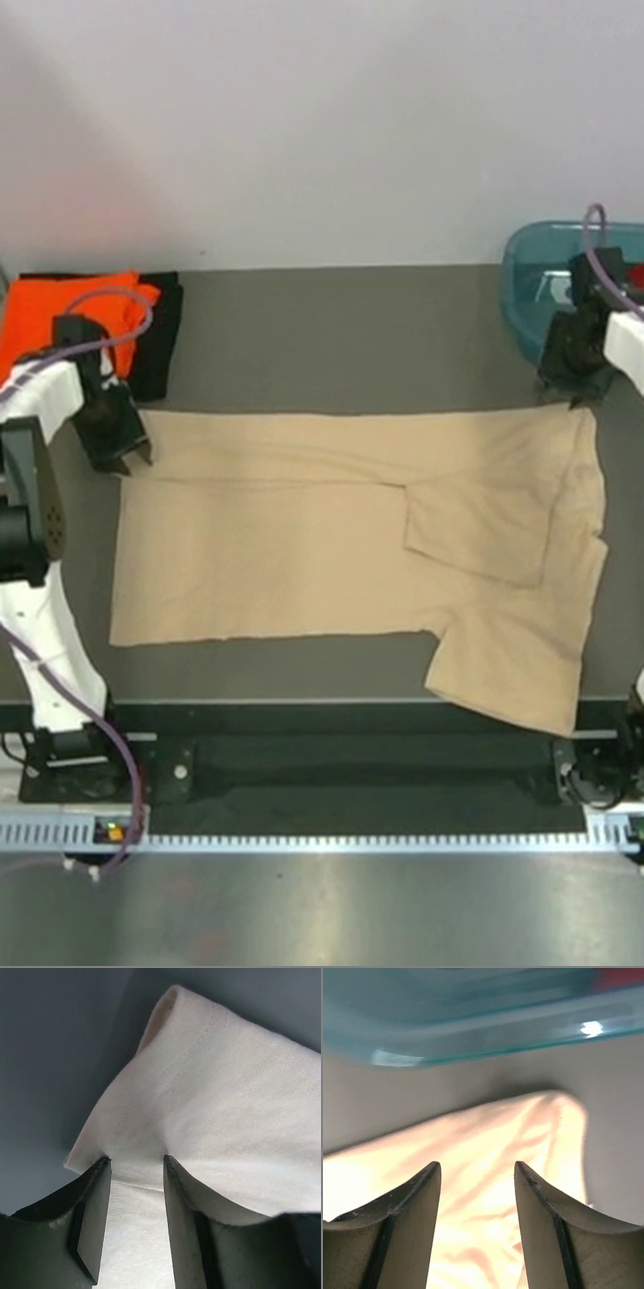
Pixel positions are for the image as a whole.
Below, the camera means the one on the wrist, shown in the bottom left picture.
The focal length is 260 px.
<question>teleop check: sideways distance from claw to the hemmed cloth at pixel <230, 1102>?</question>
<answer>49 mm to the right</answer>
